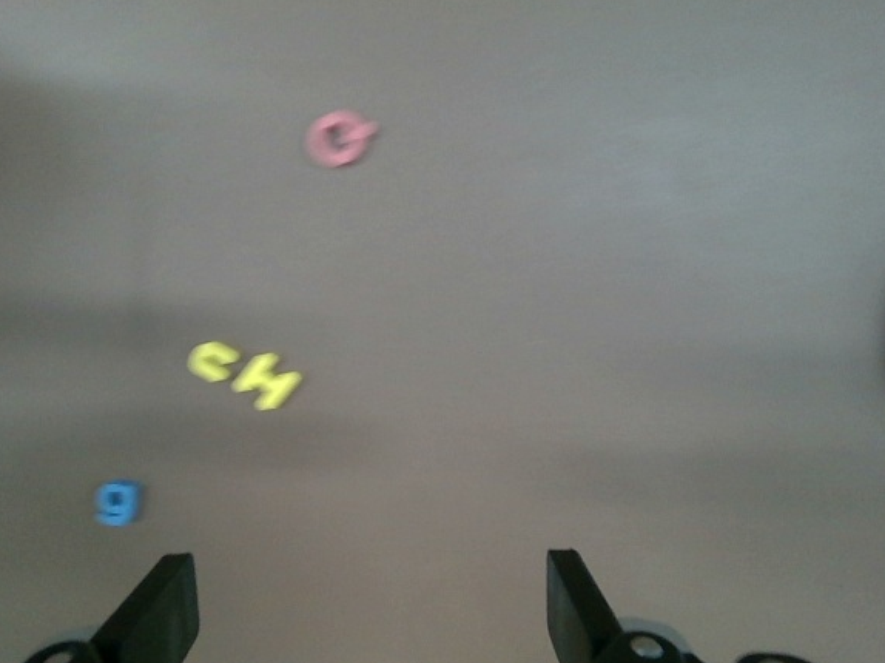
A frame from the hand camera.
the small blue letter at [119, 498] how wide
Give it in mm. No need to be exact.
approx. 32 millimeters
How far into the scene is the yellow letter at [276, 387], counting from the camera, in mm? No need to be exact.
approx. 409 millimeters
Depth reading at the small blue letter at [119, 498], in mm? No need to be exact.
approx. 433 millimeters
